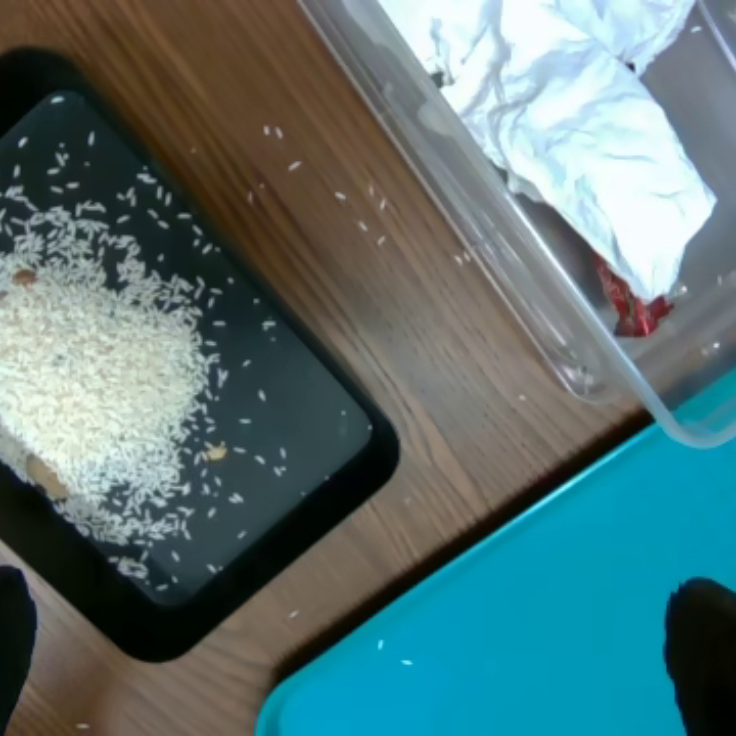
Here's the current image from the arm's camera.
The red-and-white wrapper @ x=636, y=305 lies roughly 28.2 centimetres from the fingertips.
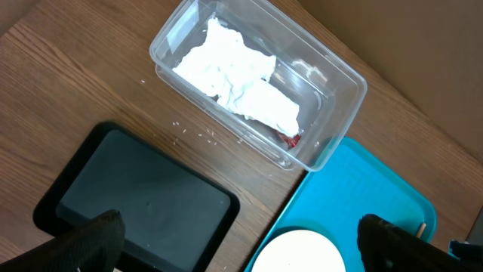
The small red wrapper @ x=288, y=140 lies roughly 35.6 centimetres from the fingertips.
